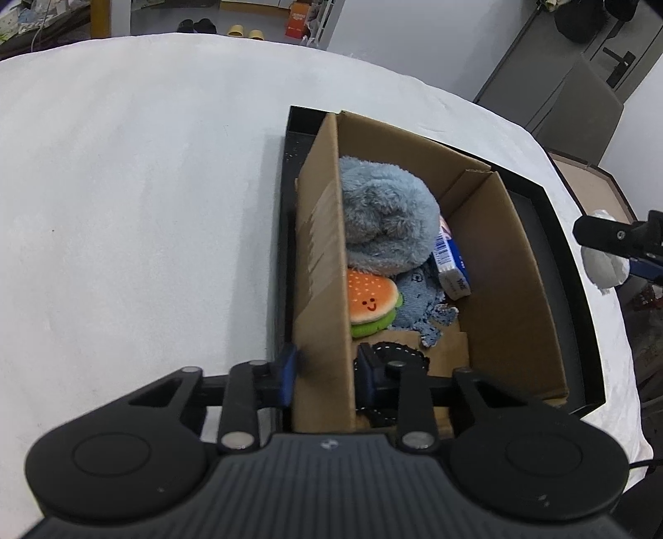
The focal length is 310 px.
**depth check: the white-covered worktop at pixel (x=145, y=207) beyond the burger toy at pixel (x=371, y=301)?**
yes

**Depth to the cardboard box at pixel (x=502, y=265), please.**
about 21.6 cm

**Hey, which is nearer the camera, the spot at pixel (x=124, y=481) or the blue plush at pixel (x=385, y=224)?**
the spot at pixel (x=124, y=481)

**Let me know the depth of the spot at pixel (x=373, y=137).**
about 20.9 cm

**How far away from the viewer does the spot at pixel (x=242, y=23) sit?**
about 153.7 cm

**Please tell me the depth of the spot at pixel (x=147, y=171) as seen from the camera.**
about 25.1 cm

**Judging from the image, how far is the spot at pixel (x=147, y=171) from the burger toy at pixel (x=371, y=301)?**
about 24.1 cm

